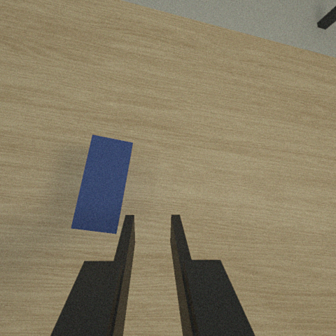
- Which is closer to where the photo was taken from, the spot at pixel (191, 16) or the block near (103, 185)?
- The block near (103, 185).
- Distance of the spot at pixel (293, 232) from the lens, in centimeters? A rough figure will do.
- 24 centimeters.
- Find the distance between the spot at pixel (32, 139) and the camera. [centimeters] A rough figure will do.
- 18 centimeters.
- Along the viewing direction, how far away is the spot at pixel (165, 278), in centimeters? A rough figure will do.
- 20 centimeters.
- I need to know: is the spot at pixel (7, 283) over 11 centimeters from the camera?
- Yes.
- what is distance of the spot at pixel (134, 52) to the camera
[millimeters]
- 232 millimeters.
